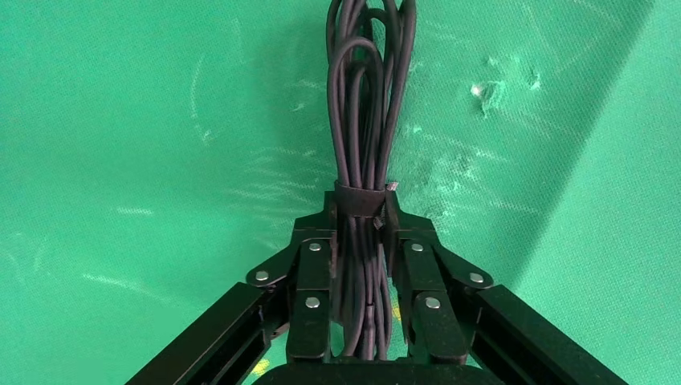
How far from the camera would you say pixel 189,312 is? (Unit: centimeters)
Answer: The distance between the lens and pixel 189,312 is 19.2 cm.
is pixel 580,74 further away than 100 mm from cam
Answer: Yes.
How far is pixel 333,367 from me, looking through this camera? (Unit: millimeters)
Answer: In this image, the depth of pixel 333,367 is roughly 70 mm.
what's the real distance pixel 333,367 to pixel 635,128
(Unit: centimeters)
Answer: distance from pixel 333,367 to pixel 635,128 is roughly 18.2 cm
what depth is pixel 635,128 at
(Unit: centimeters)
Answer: Pixel 635,128 has a depth from the camera of 16.4 cm.
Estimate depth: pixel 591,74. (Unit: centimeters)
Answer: Seen from the camera, pixel 591,74 lies at a depth of 16.1 cm.
